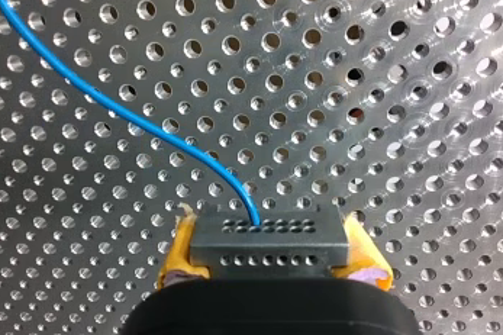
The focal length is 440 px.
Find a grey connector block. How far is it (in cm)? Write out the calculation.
Location: (292, 247)
Edges: (191, 246), (346, 241)
Span in pixels = √((346 − 191)² + (246 − 241)²) = 155 px
Actual span ≈ 4.3 cm
Depth = focal length × actual span ÷ span in pixels = 440 × 4.3 ÷ 155 = 12.2 cm
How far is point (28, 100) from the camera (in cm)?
25.0
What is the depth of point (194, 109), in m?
0.235
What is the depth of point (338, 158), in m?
0.236
